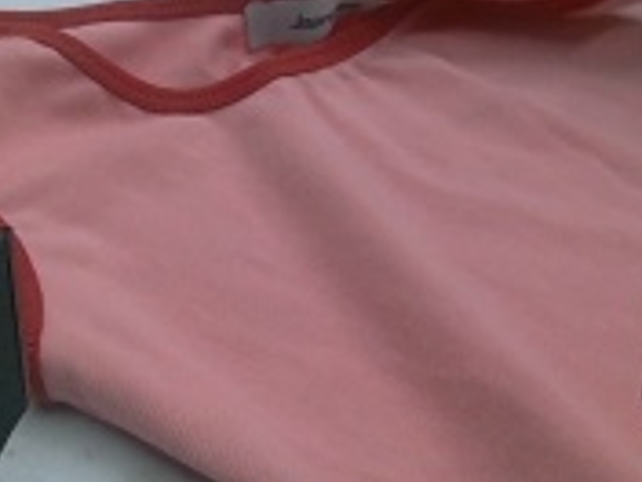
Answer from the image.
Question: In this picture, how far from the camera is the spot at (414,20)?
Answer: Its depth is about 29.1 centimeters.

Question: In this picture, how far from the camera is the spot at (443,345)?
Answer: Its depth is about 17.3 centimeters.

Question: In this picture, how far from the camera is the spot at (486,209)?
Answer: Its depth is about 21.8 centimeters.

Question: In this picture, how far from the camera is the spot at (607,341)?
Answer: Its depth is about 18.3 centimeters.

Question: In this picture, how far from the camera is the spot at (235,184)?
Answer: Its depth is about 21.0 centimeters.

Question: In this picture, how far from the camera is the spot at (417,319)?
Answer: Its depth is about 17.9 centimeters.

